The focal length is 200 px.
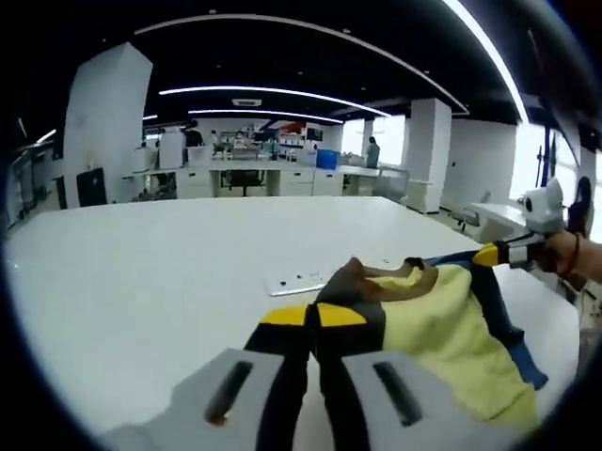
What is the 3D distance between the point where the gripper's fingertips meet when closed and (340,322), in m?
0.042

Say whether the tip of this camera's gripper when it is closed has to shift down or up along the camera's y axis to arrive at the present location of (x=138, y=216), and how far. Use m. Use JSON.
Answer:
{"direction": "up", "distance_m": 0.065}

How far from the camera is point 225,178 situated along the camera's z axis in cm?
289.2

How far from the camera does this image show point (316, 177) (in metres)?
2.327

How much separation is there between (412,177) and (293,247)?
14.588 feet

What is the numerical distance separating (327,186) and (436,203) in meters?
3.134

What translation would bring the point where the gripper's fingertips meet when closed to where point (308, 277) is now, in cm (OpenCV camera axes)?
(0.1, 5.2, 22.2)

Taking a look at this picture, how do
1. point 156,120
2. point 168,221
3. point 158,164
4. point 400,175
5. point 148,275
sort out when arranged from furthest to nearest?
1. point 156,120
2. point 400,175
3. point 158,164
4. point 168,221
5. point 148,275

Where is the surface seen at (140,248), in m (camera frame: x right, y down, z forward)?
(-0.404, 0.067, 0.344)

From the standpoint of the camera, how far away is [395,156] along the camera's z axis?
5.096 meters

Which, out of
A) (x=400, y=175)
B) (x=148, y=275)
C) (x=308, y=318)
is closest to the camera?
(x=308, y=318)

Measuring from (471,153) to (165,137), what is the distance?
5905 mm

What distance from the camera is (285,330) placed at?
3.22 inches

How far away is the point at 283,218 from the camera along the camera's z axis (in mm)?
622

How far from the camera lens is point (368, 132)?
5.832 metres

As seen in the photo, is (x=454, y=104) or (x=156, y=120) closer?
(x=454, y=104)

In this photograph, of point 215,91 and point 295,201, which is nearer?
point 295,201

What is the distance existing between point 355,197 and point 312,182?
4.562 feet

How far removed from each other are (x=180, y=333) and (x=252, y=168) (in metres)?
2.026

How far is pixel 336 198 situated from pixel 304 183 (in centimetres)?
141.1

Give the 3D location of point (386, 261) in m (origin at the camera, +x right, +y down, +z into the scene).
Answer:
(0.174, 0.093, 0.419)

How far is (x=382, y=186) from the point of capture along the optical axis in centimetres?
252.4

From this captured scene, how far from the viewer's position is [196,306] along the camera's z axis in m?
0.239

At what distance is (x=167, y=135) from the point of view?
1578 millimetres

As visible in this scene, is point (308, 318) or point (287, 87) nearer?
point (308, 318)

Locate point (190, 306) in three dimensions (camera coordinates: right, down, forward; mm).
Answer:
(-176, 128, 236)

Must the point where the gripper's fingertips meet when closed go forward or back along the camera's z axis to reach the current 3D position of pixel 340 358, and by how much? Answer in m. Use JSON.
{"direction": "back", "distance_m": 0.063}
